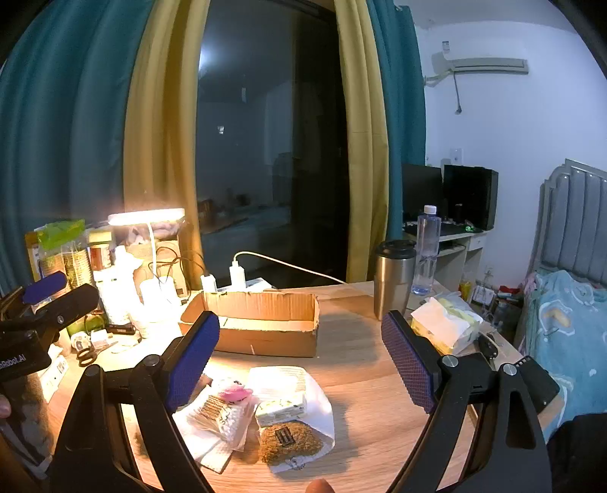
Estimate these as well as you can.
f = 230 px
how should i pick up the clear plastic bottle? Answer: grip it gently around the middle, keeping it upright
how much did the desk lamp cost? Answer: i can't tell the lamp's price from a photo.
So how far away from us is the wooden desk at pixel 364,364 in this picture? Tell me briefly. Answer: Somewhere near 14.1in.
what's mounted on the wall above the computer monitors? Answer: a white air conditioner is mounted on the wall above them.
